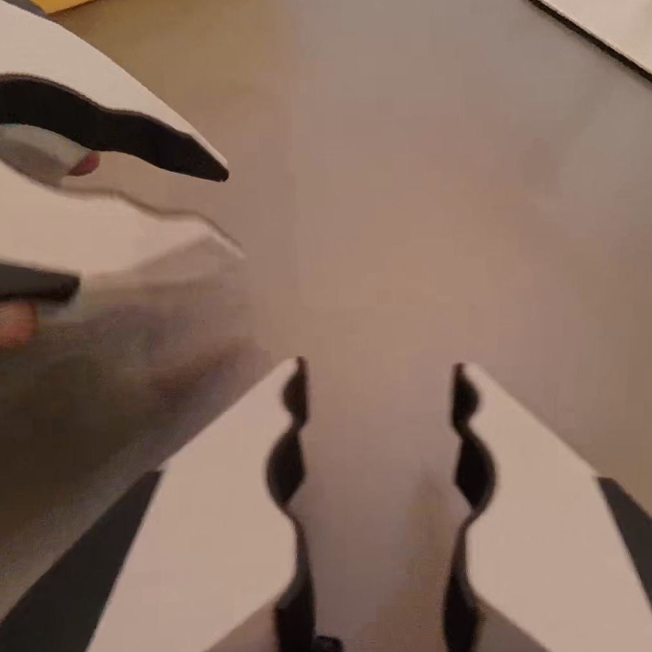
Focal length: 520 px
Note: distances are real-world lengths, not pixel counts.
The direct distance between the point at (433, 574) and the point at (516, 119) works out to 221 millimetres.
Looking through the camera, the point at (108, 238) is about 144 millimetres away.
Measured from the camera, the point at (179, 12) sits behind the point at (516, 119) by 52 millimetres.
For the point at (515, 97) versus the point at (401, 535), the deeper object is the point at (515, 97).
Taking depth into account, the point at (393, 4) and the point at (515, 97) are 96 millimetres apart.
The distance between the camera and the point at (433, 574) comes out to 145 millimetres.
